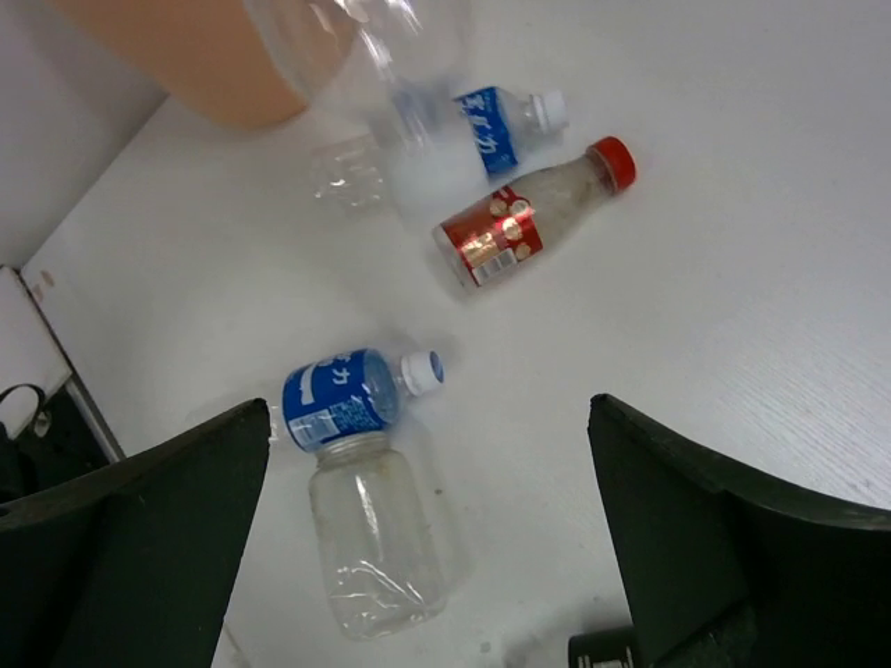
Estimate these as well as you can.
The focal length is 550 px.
<question>Please check if the white bottle cap at pixel [422, 368]'s width goes beyond 70 mm.</question>
<answer>No.</answer>
<question>For my lab report, what is the width of the red-labelled bottle at pixel [533, 212]?</question>
<answer>55 mm.</answer>
<question>What's the as-the-crow-flies distance from the red-labelled bottle at pixel [533, 212] to the white bottle cap at pixel [422, 368]?</question>
<answer>133 mm.</answer>
<question>Measure the red-labelled bottle at pixel [533, 212] for me, longest side.</question>
<answer>151 mm.</answer>
